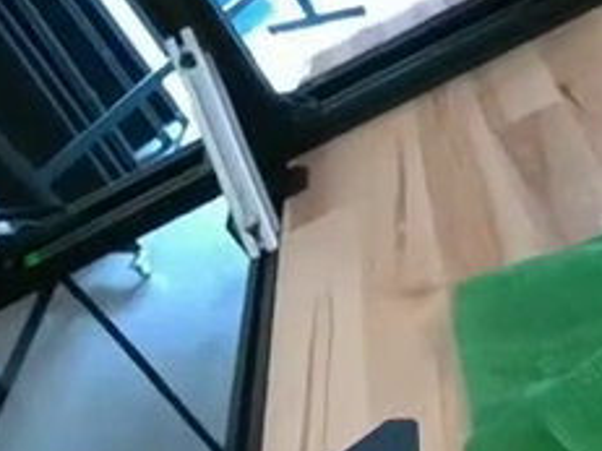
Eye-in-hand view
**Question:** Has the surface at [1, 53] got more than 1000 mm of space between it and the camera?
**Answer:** Yes

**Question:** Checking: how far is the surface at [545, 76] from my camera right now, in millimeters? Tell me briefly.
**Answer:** About 494 mm from the camera.

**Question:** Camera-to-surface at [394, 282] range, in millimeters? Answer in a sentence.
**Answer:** That's 412 mm.

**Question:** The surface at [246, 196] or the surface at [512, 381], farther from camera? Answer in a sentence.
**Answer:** The more distant is the surface at [246, 196].

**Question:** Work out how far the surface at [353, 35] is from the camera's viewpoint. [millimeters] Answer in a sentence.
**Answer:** That's 687 mm.

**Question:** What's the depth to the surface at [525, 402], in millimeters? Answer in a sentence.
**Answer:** It's 275 mm away.

